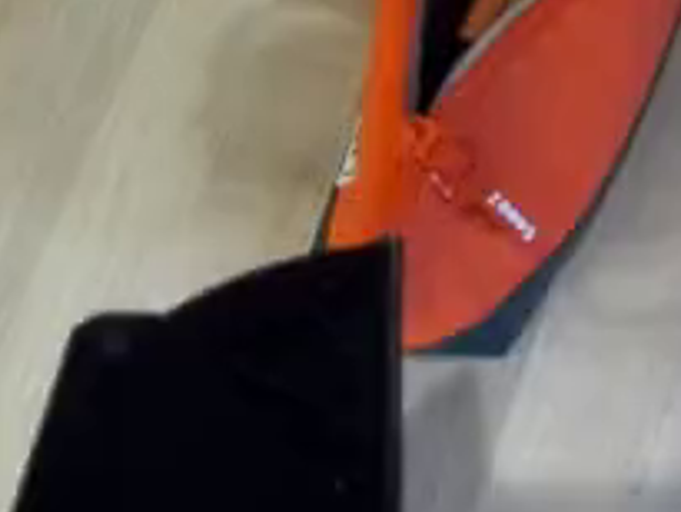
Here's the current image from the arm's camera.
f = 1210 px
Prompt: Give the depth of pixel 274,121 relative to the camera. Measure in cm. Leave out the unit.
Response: 45.5

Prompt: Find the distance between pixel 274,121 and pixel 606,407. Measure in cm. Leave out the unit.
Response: 16.0

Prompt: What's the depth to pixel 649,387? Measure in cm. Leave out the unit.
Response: 40.5

